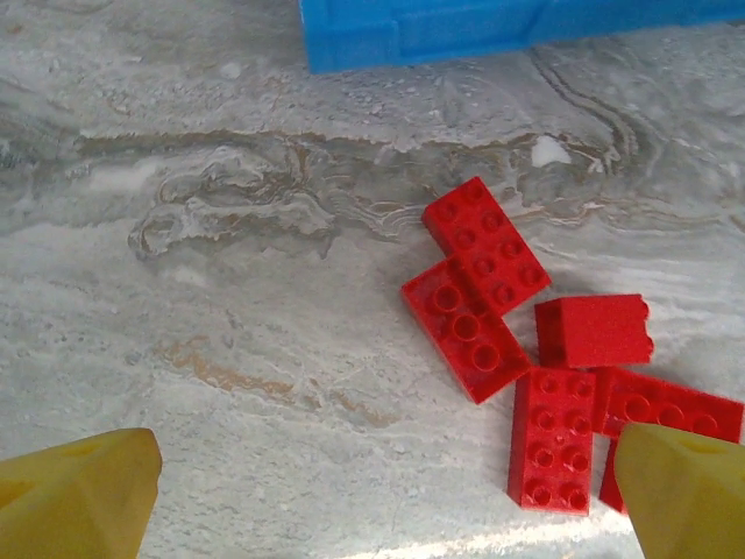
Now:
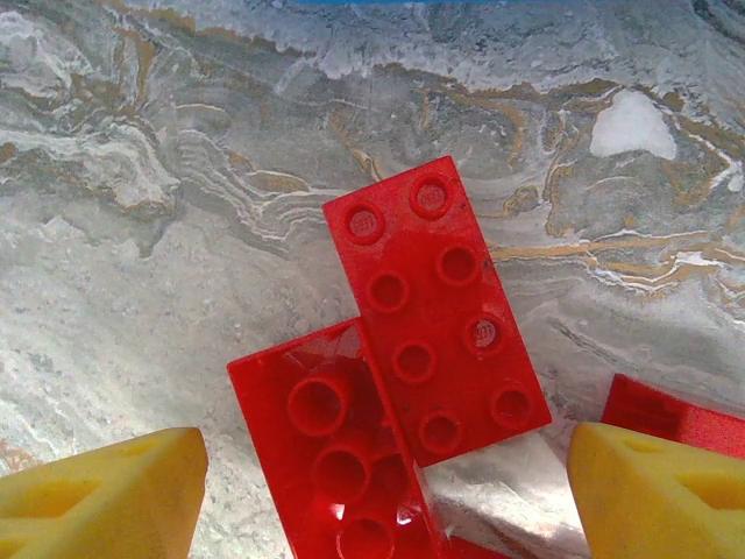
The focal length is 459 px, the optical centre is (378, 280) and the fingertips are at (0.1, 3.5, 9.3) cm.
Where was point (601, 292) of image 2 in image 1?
[555, 229]
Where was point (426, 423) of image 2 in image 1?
[499, 291]
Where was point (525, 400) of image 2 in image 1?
[538, 273]
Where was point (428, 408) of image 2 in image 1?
[497, 285]
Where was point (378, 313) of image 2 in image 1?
[465, 249]
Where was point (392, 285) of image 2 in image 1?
[468, 236]
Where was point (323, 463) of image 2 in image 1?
[456, 324]
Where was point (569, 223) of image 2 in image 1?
[532, 199]
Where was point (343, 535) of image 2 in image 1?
[475, 354]
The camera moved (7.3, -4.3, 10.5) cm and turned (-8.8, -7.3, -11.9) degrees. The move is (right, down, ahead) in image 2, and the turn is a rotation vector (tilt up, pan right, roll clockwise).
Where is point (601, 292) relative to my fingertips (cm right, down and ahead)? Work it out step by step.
Same point in image 1: (555, 229)
Lens distortion: small
Without the rotation = (555, 229) rotated by (8.8, 7.3, 11.9) degrees = (646, 199)
Parallax in y = 199 - 292 = -93 px
Pixels from centre = 199 - 280 = -81 px
Depth = (focal length * move down - pixels from centre * move ahead) / parallax = (459 * (-4.3) - (-81) * 10.5) / (-93) = (-1973.7 - (-850.5)) / (-93) = -1123.2 / (-93) = 12.1 cm
Right of the camera = (x - centre x) * depth / focal length = (601 - 378) * 12.1 / 459 = 5.9 cm
Down from the camera = (y - centre y) * depth / focal length = (292 - 280) * 12.1 / 459 = 0.3 cm
Offset = (right, down, depth) - fingertips = (5.9, 0.3, 12.1) - (0.1, 3.5, 9.3) = (5.8, -3.2, 2.8) cm
Between the fingers? no
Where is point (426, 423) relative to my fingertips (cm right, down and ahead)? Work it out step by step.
Same point in image 1: (499, 291)
Lens distortion: small
Without the rotation = (499, 291) rotated by (8.8, 7.3, 11.9) degrees = (567, 252)
Parallax in y = 252 - 423 = -171 px
Pixels from centre = 252 - 280 = -28 px
Depth = (focal length * move down - pixels from centre * move ahead) / parallax = (459 * (-4.3) - (-28) * 10.5) / (-171) = (-1973.7 - (-294)) / (-171) = -1679.7 / (-171) = 9.8 cm
Right of the camera = (x - centre x) * depth / focal length = (426 - 378) * 9.8 / 459 = 1.0 cm
Down from the camera = (y - centre y) * depth / focal length = (423 - 280) * 9.8 / 459 = 3.1 cm
Offset = (right, down, depth) - fingertips = (1.0, 3.1, 9.8) - (0.1, 3.5, 9.3) = (0.9, -0.4, 0.5) cm
Between the fingers? maybe
